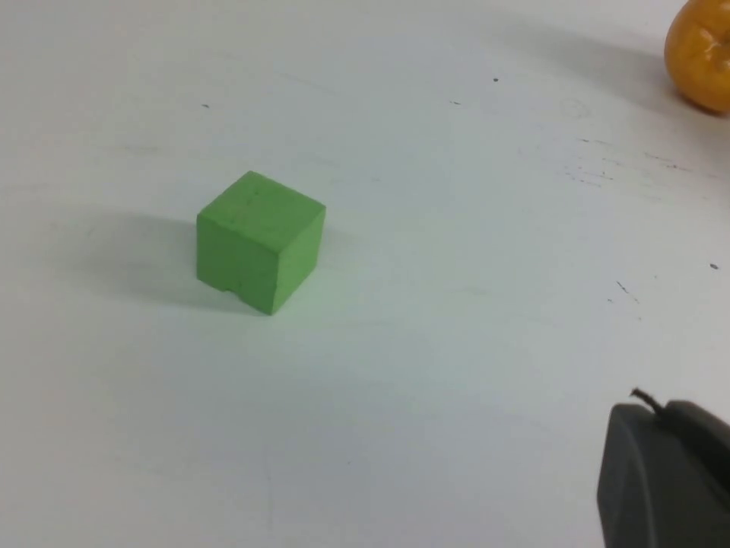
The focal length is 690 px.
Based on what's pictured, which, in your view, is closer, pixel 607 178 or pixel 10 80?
pixel 10 80

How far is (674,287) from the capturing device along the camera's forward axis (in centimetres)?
32.3

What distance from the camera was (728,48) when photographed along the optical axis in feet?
1.381

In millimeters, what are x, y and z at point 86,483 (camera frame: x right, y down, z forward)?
(-82, 62, 205)

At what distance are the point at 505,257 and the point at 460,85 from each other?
0.152 m

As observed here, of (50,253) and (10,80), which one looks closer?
(50,253)

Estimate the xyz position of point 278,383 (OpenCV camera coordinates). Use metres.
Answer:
(-0.030, 0.039, 0.243)

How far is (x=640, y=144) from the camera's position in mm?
415

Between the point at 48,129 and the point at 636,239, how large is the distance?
28.5 cm

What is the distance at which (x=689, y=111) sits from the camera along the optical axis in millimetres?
458

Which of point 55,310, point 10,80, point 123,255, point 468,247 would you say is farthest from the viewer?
point 10,80

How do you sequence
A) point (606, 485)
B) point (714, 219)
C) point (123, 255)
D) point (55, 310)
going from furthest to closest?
1. point (714, 219)
2. point (123, 255)
3. point (55, 310)
4. point (606, 485)

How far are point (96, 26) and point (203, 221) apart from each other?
20.4cm

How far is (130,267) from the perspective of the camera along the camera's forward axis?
0.268 meters

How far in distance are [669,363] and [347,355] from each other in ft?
0.453

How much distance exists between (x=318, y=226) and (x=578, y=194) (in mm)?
165

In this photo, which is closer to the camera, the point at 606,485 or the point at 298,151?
the point at 606,485

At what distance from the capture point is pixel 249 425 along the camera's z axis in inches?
8.99

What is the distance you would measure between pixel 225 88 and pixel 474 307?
0.183m

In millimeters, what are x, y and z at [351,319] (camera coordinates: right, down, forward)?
(-5, 18, 270)

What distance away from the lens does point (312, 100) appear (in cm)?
37.7

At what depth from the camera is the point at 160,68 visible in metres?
0.370

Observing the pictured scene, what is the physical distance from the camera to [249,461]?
22.0 centimetres
